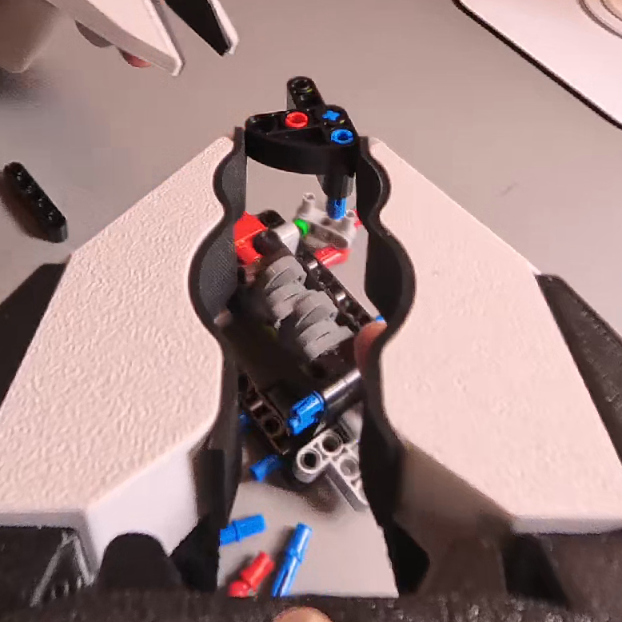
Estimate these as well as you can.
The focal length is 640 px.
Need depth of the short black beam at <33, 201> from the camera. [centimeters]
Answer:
Approximately 23.2 cm
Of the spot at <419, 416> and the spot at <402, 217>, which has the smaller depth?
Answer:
The spot at <419, 416>
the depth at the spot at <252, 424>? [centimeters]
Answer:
Approximately 20.7 cm
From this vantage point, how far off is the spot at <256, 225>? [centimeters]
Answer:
Approximately 22.3 cm
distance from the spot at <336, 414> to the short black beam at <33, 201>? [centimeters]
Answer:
Approximately 13.5 cm
